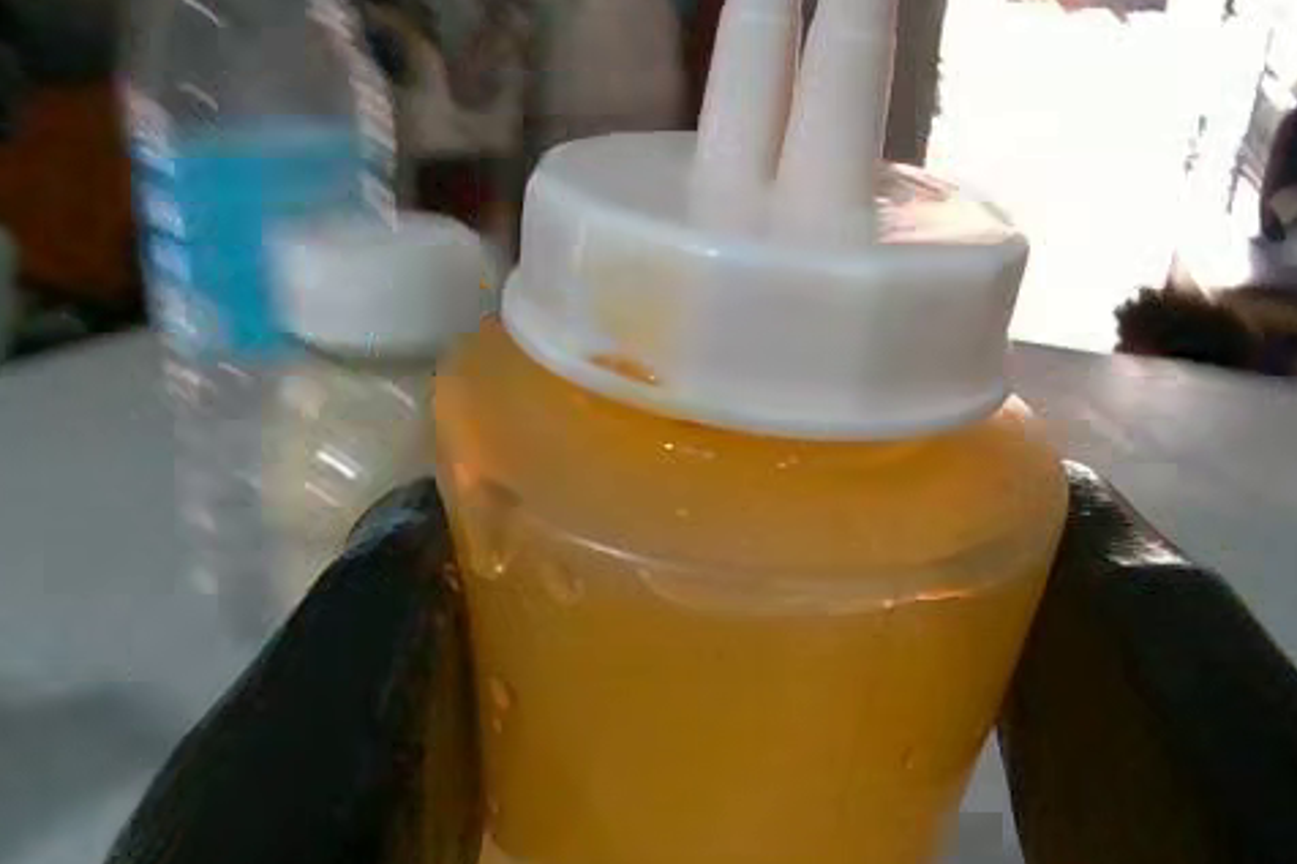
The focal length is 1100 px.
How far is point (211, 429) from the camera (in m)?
0.300
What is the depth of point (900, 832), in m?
0.080
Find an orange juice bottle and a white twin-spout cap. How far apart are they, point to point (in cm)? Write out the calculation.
Orange juice bottle: pixel (753, 497), depth ~ 6.8 cm
White twin-spout cap: pixel (747, 273), depth ~ 6.3 cm
Gap in the image plane ~ 1.3 cm
Depth gap = 6.8 - 6.3 = 0.5 cm
Total distance = sqrt(gap in the image plane**2 + depth gap**2) = sqrt(1.3**2 + 0.5**2) = 1.4 cm
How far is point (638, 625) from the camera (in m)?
0.067
